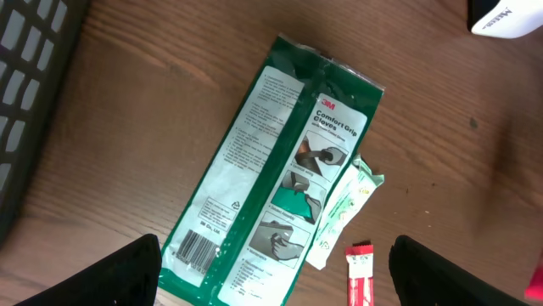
Is the red snack bag at (359, 254) located at the right of the gripper, in this picture?
Yep.
Tool tip moves 60 millimeters along its heading. Still short of the green glove pack at (240, 240) afterwards?
Yep.
How far forward, along the gripper's axis, is the red snack bag at (359, 254) from the tips of the jaws? A rough figure will do.
164 millimeters.
Which way, up or down in its own camera frame, should the end effector shift to point directly at the red snack bag at (359, 254)?
Down.
How far should the hand move laterally to line up with the green glove pack at (240, 240)? A rough figure will do.
32 millimeters to the left.
